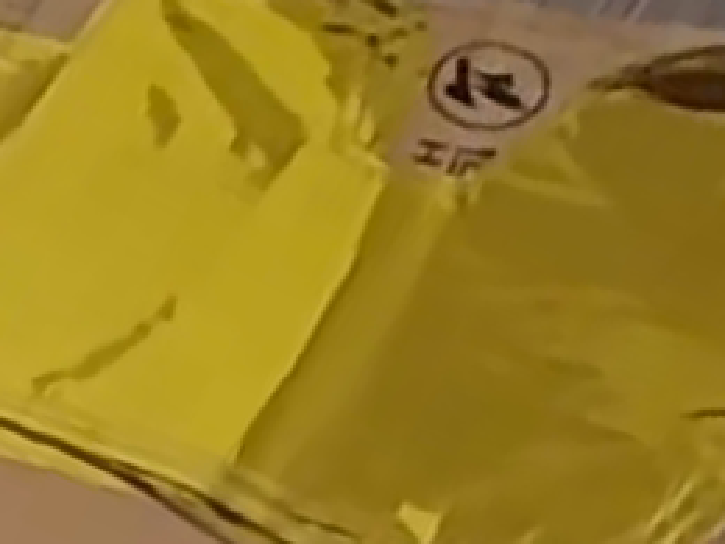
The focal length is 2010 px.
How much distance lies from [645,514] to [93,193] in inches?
7.73

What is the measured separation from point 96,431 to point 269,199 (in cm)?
10.0

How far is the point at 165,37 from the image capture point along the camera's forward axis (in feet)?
2.101

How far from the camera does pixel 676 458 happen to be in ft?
1.737

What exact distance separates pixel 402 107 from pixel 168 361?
0.402ft

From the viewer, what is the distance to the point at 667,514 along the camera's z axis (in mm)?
519

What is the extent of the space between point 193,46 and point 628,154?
0.468 ft

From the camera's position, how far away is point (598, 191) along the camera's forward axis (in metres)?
0.591

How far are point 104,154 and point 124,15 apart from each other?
0.057 m

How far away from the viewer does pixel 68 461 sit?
541 millimetres

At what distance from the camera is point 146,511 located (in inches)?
20.74

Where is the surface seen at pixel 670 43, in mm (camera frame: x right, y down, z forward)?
(99, -73, 649)

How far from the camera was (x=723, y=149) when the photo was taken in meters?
0.602

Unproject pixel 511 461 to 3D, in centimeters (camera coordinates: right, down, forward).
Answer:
(4.0, 5.0, 53.1)

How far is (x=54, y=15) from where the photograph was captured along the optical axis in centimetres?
69.4

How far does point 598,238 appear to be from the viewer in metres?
0.579

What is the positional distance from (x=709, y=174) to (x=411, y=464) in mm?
137

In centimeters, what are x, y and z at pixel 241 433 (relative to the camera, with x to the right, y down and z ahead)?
(-3.3, 4.3, 53.8)
